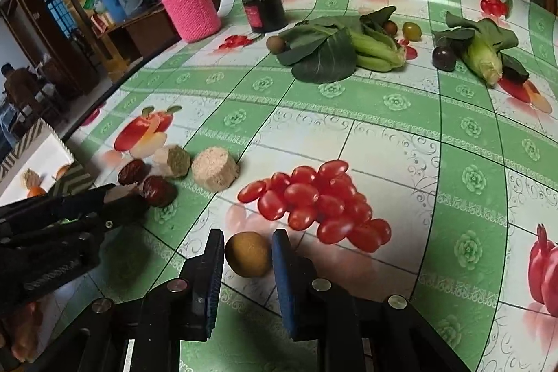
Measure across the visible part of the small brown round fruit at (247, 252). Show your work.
Real size ≈ 2.4 cm
Opposite edges: (247, 231), (249, 278)
Size in the image = sqrt((249 - 247)^2 + (278 - 231)^2) = 47 px
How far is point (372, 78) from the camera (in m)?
0.194
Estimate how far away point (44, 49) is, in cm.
265.6
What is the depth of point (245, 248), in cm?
11.7
